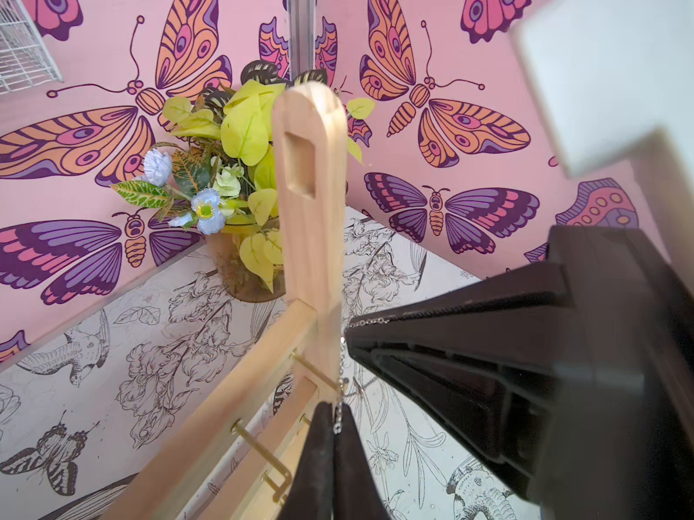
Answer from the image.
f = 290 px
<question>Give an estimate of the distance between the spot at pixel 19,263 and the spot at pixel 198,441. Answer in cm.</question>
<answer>Around 45.7 centimetres.</answer>
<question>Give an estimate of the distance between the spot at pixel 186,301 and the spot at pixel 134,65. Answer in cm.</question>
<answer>Around 32.5 centimetres.</answer>
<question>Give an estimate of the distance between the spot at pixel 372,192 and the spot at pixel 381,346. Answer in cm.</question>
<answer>Around 57.2 centimetres.</answer>
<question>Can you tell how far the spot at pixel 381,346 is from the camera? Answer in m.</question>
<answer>Looks like 0.119 metres.</answer>
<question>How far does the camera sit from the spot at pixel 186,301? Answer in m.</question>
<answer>I'd estimate 0.468 metres.</answer>
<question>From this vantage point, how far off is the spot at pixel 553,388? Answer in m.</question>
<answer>0.076 metres or so.</answer>
